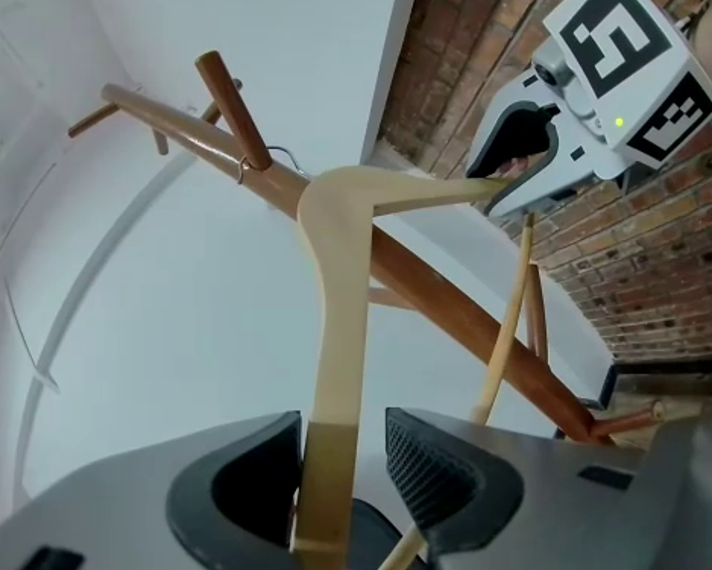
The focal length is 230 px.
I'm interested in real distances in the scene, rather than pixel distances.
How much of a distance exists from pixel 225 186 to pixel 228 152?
0.792m

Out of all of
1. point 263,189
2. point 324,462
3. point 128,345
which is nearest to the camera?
point 324,462

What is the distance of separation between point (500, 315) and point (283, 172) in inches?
28.53

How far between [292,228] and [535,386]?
76.7cm

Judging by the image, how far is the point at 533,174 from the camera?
144 millimetres

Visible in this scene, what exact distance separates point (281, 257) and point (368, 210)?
64.2 centimetres

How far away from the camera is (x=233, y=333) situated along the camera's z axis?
64.4 centimetres

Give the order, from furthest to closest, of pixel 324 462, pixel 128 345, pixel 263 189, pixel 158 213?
1. pixel 158 213
2. pixel 128 345
3. pixel 263 189
4. pixel 324 462

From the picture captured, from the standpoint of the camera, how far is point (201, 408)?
566 mm

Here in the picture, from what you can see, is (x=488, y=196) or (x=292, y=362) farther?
(x=292, y=362)

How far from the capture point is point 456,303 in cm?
16.6

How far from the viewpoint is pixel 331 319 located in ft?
0.367

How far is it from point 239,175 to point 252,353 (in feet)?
1.966

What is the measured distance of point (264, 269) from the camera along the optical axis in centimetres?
71.3

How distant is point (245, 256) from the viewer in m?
0.718

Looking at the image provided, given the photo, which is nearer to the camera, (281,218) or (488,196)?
(488,196)

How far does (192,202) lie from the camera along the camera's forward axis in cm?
74.9

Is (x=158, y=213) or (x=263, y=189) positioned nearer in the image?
(x=263, y=189)

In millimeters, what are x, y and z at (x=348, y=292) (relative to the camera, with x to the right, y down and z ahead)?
(-4, 4, 119)

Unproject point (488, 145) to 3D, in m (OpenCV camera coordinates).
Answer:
(0.118, -0.126, 0.176)

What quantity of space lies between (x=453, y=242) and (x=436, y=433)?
2.290 ft

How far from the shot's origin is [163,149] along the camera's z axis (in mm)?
236

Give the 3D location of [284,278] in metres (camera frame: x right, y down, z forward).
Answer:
(-0.228, -0.021, 0.713)
